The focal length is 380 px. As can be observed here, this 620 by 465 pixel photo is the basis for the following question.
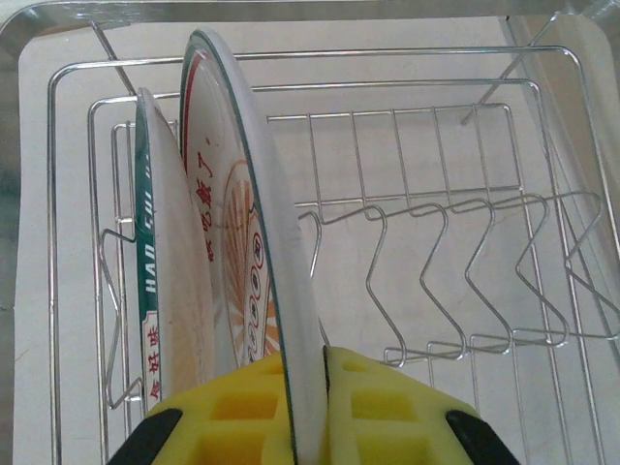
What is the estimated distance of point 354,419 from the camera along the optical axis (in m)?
0.062

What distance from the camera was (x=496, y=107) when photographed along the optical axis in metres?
0.305

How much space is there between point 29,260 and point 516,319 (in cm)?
34.7

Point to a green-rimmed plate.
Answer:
(160, 291)

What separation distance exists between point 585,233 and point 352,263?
0.191m

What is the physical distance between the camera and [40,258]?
25.3 centimetres

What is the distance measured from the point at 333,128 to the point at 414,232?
99mm

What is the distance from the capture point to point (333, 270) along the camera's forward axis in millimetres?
273

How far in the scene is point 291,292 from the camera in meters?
0.063

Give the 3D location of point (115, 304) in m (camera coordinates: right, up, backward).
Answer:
(-0.129, -0.049, -0.254)

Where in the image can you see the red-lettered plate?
(218, 223)

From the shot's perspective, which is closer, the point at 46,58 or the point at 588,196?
the point at 46,58

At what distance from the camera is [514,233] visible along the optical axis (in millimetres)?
292

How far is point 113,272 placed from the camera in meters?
0.257

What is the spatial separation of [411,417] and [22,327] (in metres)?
0.275

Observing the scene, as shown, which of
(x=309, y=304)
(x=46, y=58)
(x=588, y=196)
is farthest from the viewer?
(x=588, y=196)

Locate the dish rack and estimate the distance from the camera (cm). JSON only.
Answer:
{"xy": [455, 252], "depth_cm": 28.5}

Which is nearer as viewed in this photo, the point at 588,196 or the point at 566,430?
the point at 566,430

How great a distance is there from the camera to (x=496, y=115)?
0.304m

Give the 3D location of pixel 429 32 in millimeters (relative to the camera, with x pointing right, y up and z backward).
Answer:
(99, 163, -308)
